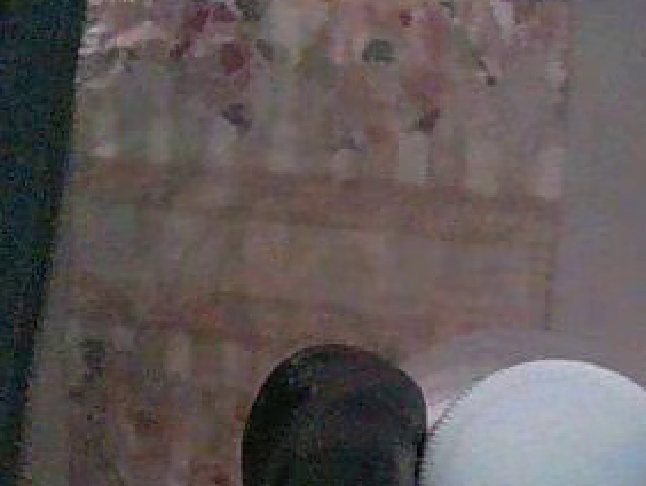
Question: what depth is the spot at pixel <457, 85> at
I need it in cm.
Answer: Around 67.5 cm.

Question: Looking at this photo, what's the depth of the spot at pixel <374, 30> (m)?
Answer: The camera is 0.697 m from the spot at pixel <374, 30>.

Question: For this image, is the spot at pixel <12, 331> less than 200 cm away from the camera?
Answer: yes

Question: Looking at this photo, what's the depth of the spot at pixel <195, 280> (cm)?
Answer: The depth is 77.0 cm.

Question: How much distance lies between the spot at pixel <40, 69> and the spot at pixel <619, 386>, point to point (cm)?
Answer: They're about 73.8 cm apart.

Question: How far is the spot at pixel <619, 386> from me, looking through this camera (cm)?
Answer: I'd estimate 9.0 cm.

